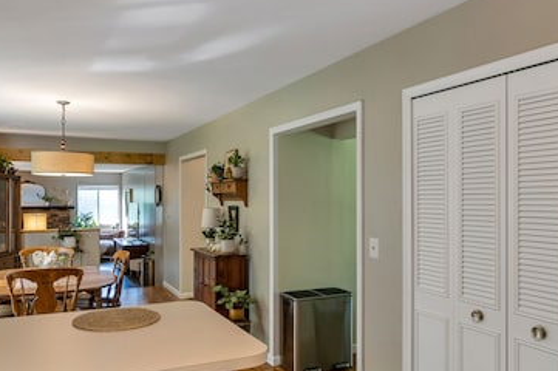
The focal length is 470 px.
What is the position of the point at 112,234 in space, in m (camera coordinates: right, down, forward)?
(-4.17, 1.22, 11.31)

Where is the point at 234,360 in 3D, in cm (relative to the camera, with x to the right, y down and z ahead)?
(-15, 57, 147)

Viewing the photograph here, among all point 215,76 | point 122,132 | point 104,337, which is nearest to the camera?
point 104,337

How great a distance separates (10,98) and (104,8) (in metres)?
2.47

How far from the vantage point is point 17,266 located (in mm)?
6050

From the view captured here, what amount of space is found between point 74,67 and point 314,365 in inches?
118

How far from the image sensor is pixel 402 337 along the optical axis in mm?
2634

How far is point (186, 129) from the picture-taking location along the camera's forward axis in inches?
244

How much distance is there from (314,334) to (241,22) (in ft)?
8.38

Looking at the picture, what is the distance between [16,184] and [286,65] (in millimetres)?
4658

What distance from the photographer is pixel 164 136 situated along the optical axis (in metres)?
6.90

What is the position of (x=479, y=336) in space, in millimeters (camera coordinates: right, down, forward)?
(936, 710, 2207)

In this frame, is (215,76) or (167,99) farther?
(167,99)

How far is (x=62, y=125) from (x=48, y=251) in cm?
160

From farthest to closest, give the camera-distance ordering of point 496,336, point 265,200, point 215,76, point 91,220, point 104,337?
point 91,220 → point 265,200 → point 215,76 → point 496,336 → point 104,337

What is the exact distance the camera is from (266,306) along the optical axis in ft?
13.9

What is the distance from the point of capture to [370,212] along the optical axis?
2952mm

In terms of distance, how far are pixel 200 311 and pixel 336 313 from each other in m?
2.10

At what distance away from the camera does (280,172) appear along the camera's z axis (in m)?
4.11

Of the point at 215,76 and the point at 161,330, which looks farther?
the point at 215,76

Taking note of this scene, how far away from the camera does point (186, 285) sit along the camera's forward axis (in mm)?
6825

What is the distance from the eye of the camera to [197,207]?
269 inches

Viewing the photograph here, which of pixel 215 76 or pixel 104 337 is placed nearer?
pixel 104 337
